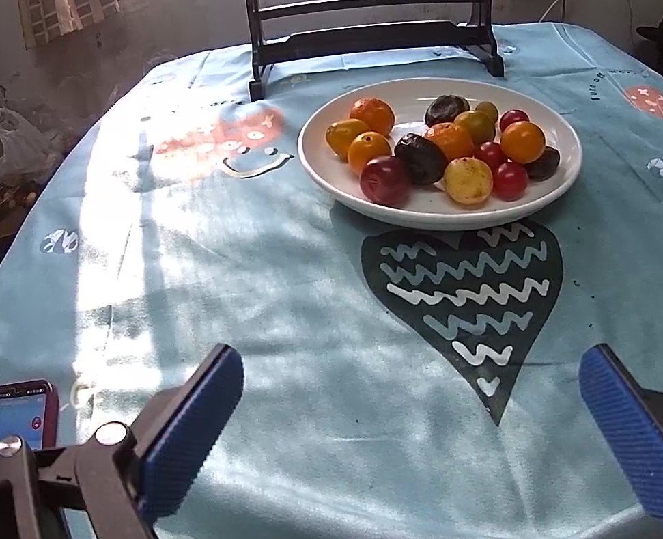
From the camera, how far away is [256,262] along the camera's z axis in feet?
1.03

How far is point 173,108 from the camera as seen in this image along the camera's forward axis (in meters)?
0.53

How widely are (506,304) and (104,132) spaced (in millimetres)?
529

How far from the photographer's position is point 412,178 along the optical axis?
1.073 feet

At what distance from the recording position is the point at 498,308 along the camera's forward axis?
25.7 centimetres

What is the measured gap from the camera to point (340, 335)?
26.1 centimetres

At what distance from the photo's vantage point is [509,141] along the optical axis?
29.7cm

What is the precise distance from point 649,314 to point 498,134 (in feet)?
0.78

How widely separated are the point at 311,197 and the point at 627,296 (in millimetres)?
262

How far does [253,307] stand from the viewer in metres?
0.28

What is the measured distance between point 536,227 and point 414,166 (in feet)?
0.35

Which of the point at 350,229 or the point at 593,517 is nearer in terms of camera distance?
the point at 593,517

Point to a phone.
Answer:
(18,419)

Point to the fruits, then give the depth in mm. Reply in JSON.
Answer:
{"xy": [441, 146], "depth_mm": 329}

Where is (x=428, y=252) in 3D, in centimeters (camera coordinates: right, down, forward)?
(7.0, -1.2, 29.9)

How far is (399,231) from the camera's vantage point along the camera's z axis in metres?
0.32

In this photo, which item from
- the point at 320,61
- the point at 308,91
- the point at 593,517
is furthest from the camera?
the point at 320,61

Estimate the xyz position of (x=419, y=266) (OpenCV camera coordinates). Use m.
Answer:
(0.062, -0.002, 0.292)

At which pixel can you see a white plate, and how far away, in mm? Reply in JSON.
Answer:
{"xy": [567, 184], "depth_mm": 275}

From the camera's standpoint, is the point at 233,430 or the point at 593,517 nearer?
the point at 593,517
